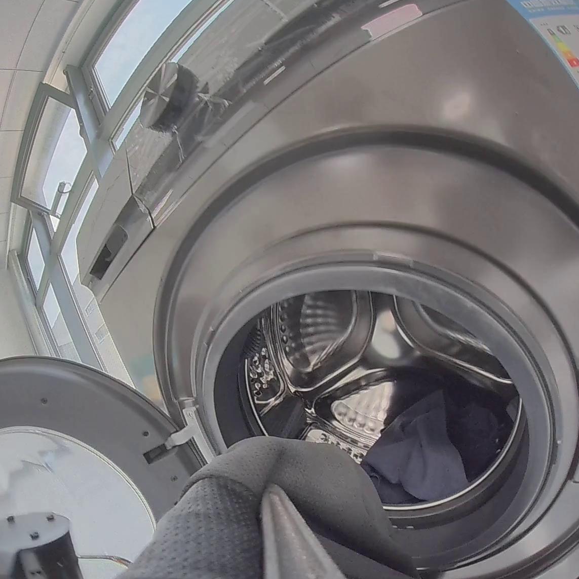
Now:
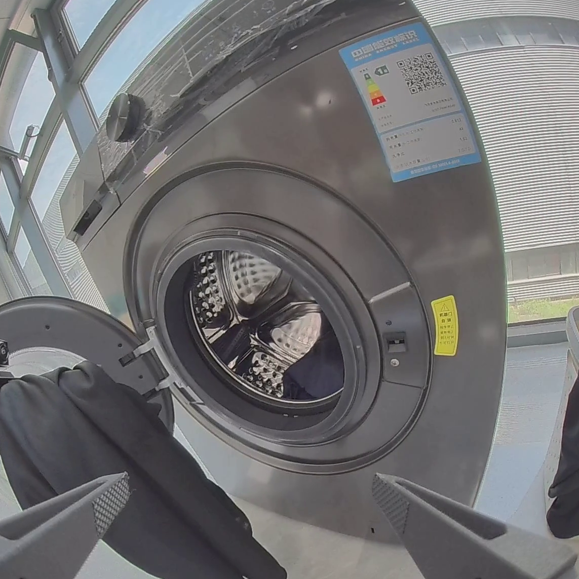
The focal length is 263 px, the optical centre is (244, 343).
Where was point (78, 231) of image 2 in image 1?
[95, 273]
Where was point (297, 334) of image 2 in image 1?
[368, 408]
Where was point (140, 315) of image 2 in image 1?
[174, 392]
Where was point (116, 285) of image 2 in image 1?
[143, 349]
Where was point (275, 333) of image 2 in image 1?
[337, 407]
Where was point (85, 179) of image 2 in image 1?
[106, 203]
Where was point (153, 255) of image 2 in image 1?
[202, 303]
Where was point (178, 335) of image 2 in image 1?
[228, 417]
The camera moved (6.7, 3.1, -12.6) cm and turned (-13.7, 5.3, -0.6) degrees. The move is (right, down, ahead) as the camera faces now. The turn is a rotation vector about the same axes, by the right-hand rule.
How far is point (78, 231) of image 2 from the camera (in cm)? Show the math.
Match in image 1: (95, 273)
Lens distortion: too large to triangulate
Depth by eye: about 40.2 cm
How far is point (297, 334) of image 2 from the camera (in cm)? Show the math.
Match in image 1: (368, 408)
Lens distortion: too large to triangulate
Depth by eye: about 64.8 cm
